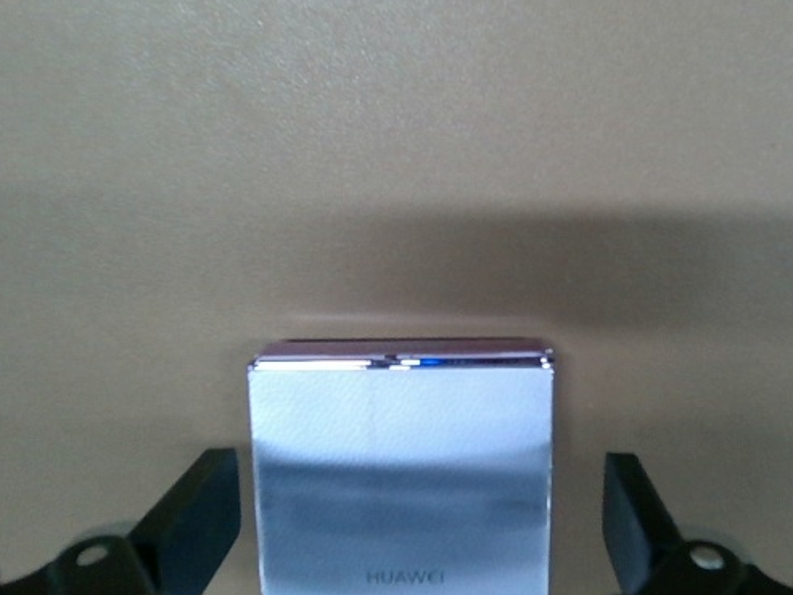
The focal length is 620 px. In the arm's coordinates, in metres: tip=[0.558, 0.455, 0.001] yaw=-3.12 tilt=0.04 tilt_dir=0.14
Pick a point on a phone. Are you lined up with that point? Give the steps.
Phone: at (401, 483)
Going straight down, the gripper lands at: (427, 468)
Error right in the picture ≈ -0.005 m
Error up in the picture ≈ 0.002 m
Picture right, in the arm's axes = (cos(yaw), sin(yaw)) = (cos(-3.12), sin(-3.12)) = (-1.000, -0.022)
Picture up, in the arm's axes = (-sin(yaw), cos(yaw)) = (0.022, -1.000)
Move = error right * picture right + error up * picture up = -0.005 * (-1.000, -0.022) + 0.002 * (0.022, -1.000) = (0.005, -0.002) m
Target = tip + move = (0.558, 0.455) + (0.005, -0.002) = (0.563, 0.453) m
Distance to move = sqrt(0.005^2 + (-0.002)^2) = 0.005 m
Lined up (within 0.02 m)? 0.005 < 0.02, so yes
